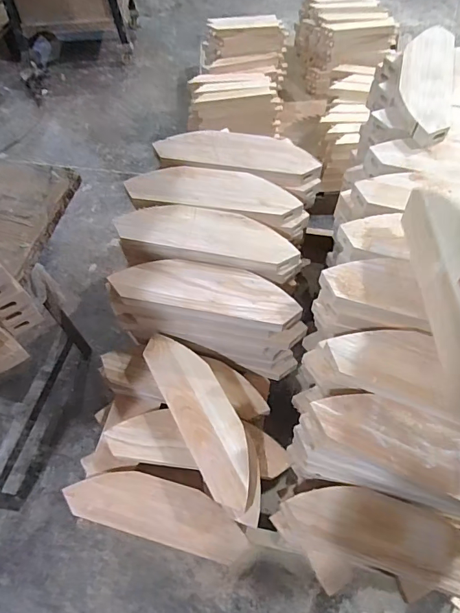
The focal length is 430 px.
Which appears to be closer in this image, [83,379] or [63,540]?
[63,540]

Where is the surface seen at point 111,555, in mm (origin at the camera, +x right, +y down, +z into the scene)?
(-297, 623, 1065)

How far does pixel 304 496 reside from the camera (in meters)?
0.671

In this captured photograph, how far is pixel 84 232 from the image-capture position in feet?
5.201

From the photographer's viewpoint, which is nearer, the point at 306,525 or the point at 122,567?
the point at 306,525

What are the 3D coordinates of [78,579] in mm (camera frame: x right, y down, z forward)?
(-372, 669, 1044)

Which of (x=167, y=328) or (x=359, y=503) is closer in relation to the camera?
(x=359, y=503)

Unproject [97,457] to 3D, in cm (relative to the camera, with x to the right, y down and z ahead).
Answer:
(-24.2, 27.6, 77.8)

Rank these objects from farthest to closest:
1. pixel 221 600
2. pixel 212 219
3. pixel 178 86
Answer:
pixel 178 86
pixel 221 600
pixel 212 219

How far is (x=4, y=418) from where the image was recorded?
1.213 meters

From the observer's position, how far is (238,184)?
805mm

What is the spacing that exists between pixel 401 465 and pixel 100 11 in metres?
2.356

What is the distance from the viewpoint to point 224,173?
0.821m

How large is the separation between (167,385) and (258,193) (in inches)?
15.16

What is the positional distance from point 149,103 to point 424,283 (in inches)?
72.79

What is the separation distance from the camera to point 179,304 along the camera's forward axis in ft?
2.291

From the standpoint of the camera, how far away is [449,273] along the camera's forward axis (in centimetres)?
51.0

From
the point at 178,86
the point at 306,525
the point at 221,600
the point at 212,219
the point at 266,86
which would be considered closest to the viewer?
the point at 306,525

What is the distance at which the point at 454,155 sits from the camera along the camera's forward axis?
2.475 feet

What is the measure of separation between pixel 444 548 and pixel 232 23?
1.764 meters

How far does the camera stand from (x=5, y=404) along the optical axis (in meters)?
1.175

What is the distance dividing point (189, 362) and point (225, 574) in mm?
626

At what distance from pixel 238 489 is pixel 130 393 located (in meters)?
0.294
